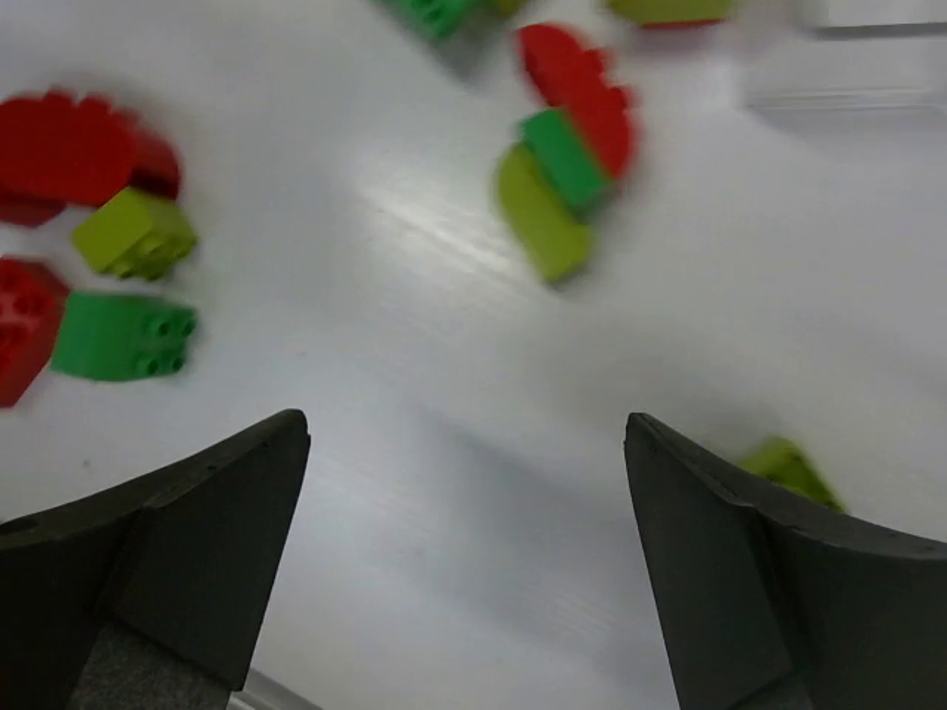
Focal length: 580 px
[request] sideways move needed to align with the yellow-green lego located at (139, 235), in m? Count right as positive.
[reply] -0.13
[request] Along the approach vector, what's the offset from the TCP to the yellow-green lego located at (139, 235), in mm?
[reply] 92
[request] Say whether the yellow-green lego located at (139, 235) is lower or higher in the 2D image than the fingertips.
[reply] higher
